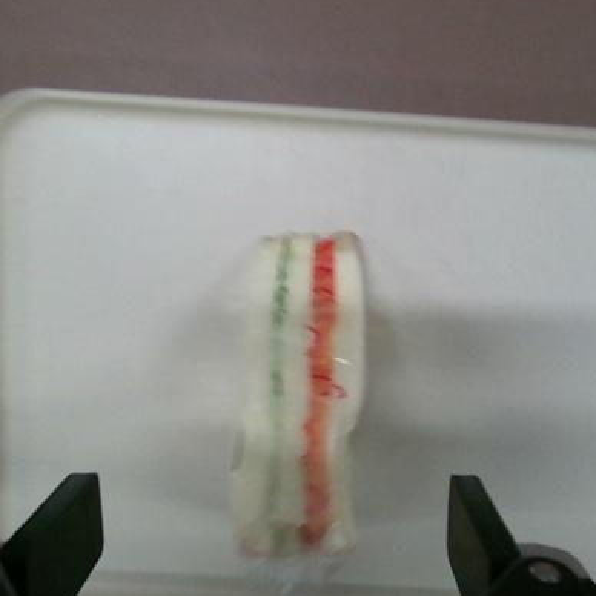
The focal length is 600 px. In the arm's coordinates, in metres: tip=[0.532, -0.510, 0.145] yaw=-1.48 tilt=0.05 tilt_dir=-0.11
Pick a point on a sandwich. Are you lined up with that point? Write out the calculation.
Sandwich: at (297, 407)
Where the gripper would land: (293, 377)
Offset right in the image: about 0.002 m
Offset up in the image: about -0.013 m
Image right, in the arm's axes = (cos(yaw), sin(yaw)) = (cos(-1.48), sin(-1.48)) = (0.091, -0.996)
Image up, in the arm's axes = (-sin(yaw), cos(yaw)) = (0.996, 0.091)
Move = offset right * image right + offset up * image up = 0.002 * (0.091, -0.996) + (-0.013) * (0.996, 0.091) = (-0.013, -0.003) m
New position = tip + move = (0.532, -0.510) + (-0.013, -0.003) = (0.519, -0.513) m
Length of the move = sqrt((-0.013)^2 + (-0.003)^2) = 0.013 m
Lined up (within 0.02 m)? 0.013 < 0.02, so yes
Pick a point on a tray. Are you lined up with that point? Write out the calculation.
Tray: at (566, 223)
Where the gripper would land: (293, 377)
Offset right in the image: about 0.137 m
Offset up in the image: about 0.069 m
Image right, in the arm's axes = (cos(yaw), sin(yaw)) = (cos(-1.48), sin(-1.48)) = (0.091, -0.996)
Image up, in the arm's axes = (-sin(yaw), cos(yaw)) = (0.996, 0.091)
Move = offset right * image right + offset up * image up = 0.137 * (0.091, -0.996) + 0.069 * (0.996, 0.091) = (0.081, -0.130) m
New position = tip + move = (0.532, -0.510) + (0.081, -0.130) = (0.613, -0.640) m
Length of the move = sqrt(0.081^2 + (-0.130)^2) = 0.153 m
Lined up (within 0.02 m)? 0.153 >= 0.02, so no
